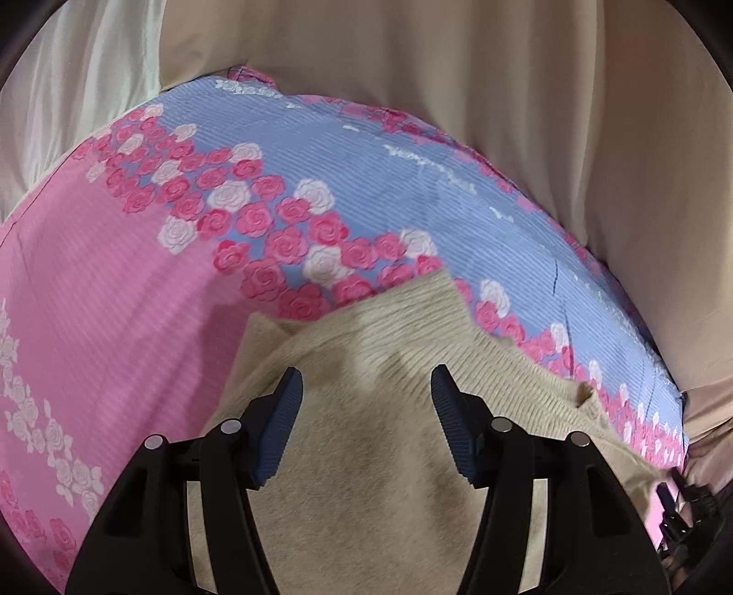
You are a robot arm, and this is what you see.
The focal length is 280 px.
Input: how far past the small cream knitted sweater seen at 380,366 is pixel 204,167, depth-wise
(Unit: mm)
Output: 63 millimetres
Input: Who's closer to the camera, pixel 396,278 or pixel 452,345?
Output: pixel 452,345
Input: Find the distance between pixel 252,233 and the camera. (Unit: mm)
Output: 205 millimetres
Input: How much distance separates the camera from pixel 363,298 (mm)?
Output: 211 millimetres
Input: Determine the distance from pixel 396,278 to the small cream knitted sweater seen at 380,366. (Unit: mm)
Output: 93 millimetres
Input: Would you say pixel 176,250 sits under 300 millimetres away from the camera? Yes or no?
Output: yes
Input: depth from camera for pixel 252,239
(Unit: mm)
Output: 203 millimetres
